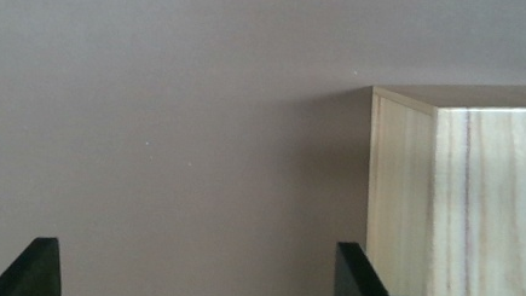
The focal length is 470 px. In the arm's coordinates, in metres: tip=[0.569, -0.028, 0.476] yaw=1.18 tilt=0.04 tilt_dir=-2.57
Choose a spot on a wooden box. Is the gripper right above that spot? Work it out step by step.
Wooden box: at (491, 176)
Going straight down, the gripper lands at: (232, 114)
Gap right in the image ≈ 0.244 m
Gap up in the image ≈ -0.038 m
Image right, in the arm's axes = (cos(yaw), sin(yaw)) = (cos(1.18), sin(1.18)) = (0.381, 0.925)
Image up, in the arm's axes = (-sin(yaw), cos(yaw)) = (-0.925, 0.381)
Move = gap right × image right + gap up × image up = 0.244 × (0.381, 0.925) + (-0.038) × (-0.925, 0.381) = (0.128, 0.211) m
Goal = tip + move = (0.569, -0.028) + (0.128, 0.211) = (0.697, 0.183) m
Distance to move = √(0.128² + 0.211²) = 0.247 m
Lined up (within 0.02 m)? 0.247 ≥ 0.02, so no
